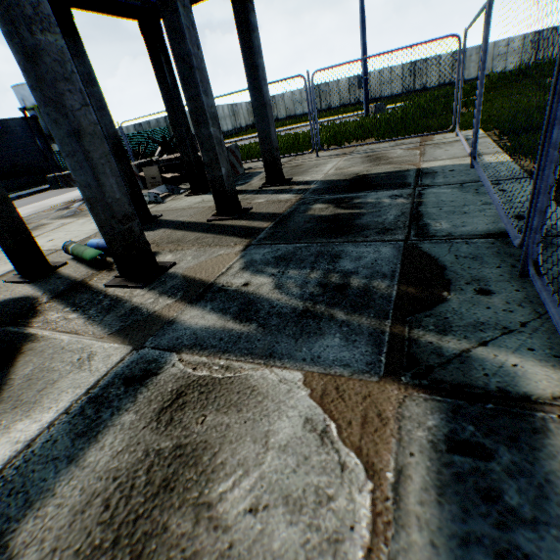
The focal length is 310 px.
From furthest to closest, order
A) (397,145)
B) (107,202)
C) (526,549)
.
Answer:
(397,145) > (107,202) > (526,549)

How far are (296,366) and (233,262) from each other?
1.95m

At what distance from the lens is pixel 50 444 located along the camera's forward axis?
5.83 feet

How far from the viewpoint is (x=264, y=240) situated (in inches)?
162

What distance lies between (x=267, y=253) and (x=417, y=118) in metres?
9.88

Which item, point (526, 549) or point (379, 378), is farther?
point (379, 378)

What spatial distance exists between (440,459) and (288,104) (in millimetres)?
47470

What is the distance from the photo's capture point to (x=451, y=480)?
1244 mm

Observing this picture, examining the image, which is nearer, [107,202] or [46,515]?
[46,515]

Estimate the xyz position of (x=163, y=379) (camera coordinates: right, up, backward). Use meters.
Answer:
(-0.78, -0.67, -2.09)

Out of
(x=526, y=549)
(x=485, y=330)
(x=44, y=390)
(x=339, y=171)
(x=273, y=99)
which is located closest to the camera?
(x=526, y=549)

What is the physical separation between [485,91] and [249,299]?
50.6ft

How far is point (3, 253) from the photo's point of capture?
20.8ft

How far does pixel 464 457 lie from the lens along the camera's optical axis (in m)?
1.31

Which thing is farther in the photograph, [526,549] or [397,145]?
[397,145]

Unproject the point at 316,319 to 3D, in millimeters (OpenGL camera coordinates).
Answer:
(279, -303, -2372)

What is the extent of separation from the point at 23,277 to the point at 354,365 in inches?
195

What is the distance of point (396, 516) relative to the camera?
1.17 meters

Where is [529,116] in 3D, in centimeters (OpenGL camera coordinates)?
(659, 433, -848)

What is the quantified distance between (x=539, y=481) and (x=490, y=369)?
0.59 metres

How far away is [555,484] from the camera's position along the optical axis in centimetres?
117

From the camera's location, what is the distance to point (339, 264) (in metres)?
3.11

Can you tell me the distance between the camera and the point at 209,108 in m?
4.73
